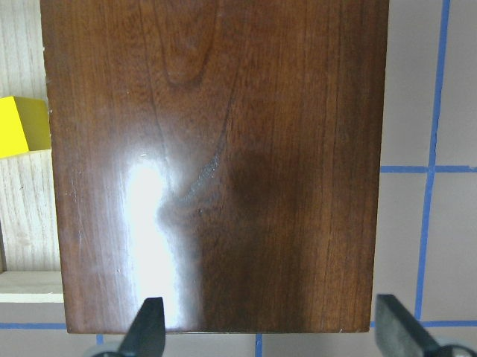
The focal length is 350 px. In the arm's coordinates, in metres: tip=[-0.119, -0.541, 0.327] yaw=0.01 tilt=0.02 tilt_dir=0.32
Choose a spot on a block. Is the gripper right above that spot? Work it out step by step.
Block: at (23, 126)
Where the gripper would land: (254, 234)
Offset right in the picture ≈ -0.202 m
Offset up in the picture ≈ 0.093 m
Picture right, in the arm's axes = (cos(yaw), sin(yaw)) = (cos(0.01), sin(0.01)) = (1.000, 0.010)
Picture up, in the arm's axes = (-sin(yaw), cos(yaw)) = (-0.010, 1.000)
Move = offset right * picture right + offset up * picture up = -0.202 * (1.000, 0.010) + 0.093 * (-0.010, 1.000) = (-0.203, 0.091) m
New position = tip + move = (-0.119, -0.541) + (-0.203, 0.091) = (-0.322, -0.450) m
Length of the move = sqrt((-0.203)^2 + 0.091^2) = 0.222 m
Lined up (within 0.02 m)? 0.222 >= 0.02, so no
